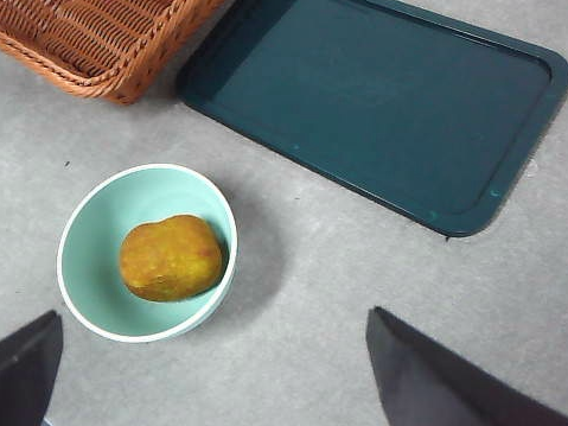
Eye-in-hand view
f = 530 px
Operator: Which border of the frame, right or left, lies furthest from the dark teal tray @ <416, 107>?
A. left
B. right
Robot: A
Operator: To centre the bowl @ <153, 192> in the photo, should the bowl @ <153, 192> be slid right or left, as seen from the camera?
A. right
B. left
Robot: A
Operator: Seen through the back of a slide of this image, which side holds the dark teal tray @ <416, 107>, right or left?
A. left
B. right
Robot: A
